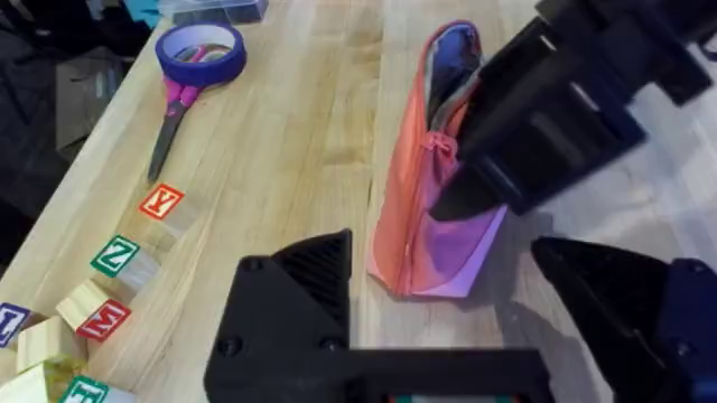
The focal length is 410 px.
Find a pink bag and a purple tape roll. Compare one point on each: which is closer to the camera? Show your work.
Pink bag: at (427, 252), depth ≈ 25.6 cm
Purple tape roll: at (199, 74), depth ≈ 44.9 cm
Depths: 25.6 < 44.9
Closer: pink bag
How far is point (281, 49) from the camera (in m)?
0.49
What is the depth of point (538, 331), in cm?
27.4
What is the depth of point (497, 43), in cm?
44.6
